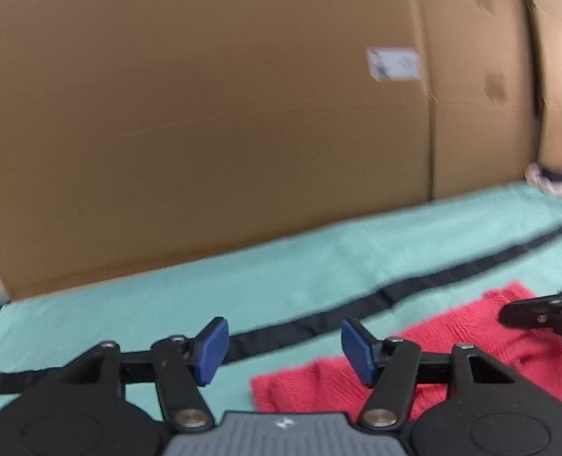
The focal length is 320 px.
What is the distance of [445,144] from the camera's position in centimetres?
44.7

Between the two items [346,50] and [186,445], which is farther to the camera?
[346,50]

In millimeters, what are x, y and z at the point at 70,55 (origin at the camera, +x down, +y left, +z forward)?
(-210, 250, 278)

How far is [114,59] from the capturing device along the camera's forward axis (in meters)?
0.30

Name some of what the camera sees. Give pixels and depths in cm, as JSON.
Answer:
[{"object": "red cloth", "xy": [491, 329], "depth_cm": 17.2}]

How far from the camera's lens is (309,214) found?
0.43 meters

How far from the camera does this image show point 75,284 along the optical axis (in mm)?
375

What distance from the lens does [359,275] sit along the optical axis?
321 millimetres

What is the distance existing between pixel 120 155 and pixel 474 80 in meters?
0.54

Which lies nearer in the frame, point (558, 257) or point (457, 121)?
point (558, 257)

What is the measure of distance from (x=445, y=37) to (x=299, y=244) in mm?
394

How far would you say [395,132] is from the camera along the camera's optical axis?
41.8 centimetres

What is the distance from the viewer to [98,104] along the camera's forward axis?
0.31m

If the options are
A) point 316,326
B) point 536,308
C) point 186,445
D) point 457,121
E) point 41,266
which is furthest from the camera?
point 457,121

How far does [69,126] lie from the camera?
0.31 meters

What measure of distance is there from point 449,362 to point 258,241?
13.90 inches

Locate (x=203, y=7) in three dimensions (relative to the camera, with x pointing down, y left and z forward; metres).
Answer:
(-0.260, 0.091, 0.301)

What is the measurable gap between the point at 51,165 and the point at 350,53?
40.0cm
